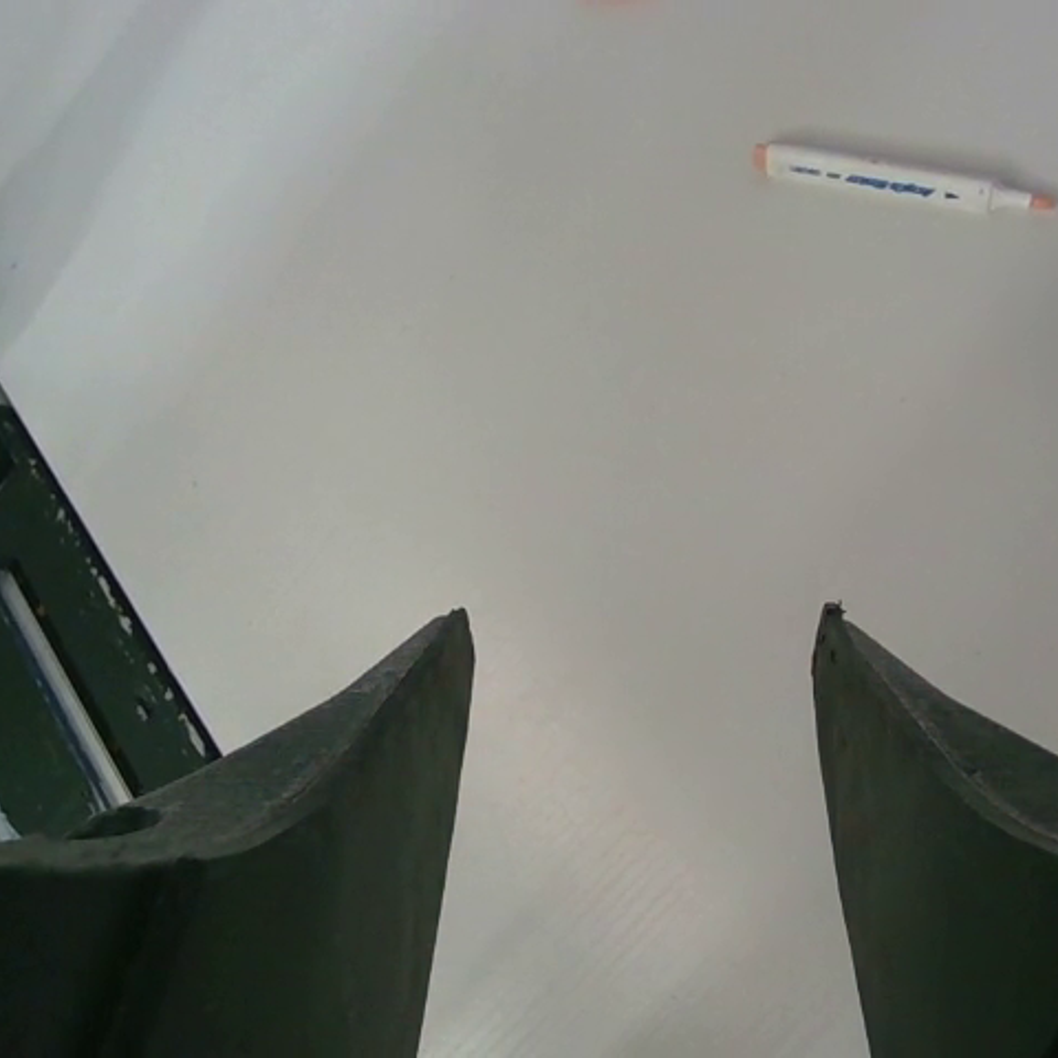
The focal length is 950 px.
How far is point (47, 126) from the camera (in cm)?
56.5
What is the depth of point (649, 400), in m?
0.38
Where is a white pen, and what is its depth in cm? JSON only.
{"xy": [818, 166], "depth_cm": 36.0}
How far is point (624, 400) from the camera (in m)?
0.38
